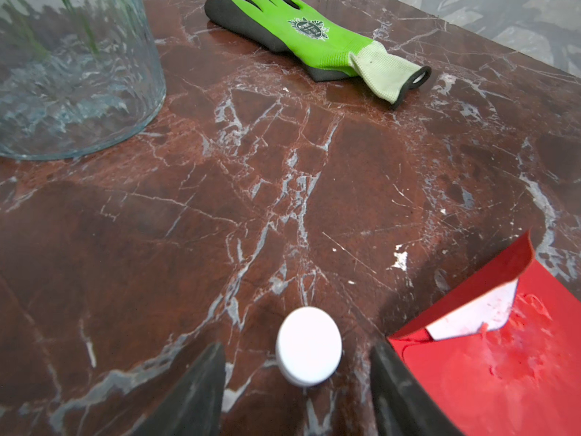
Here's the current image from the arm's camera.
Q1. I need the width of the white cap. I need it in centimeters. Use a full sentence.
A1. The white cap is approximately 2.5 cm in width.

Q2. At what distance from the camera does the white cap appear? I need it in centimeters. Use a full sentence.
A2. The distance between the lens and the white cap is 8.7 cm.

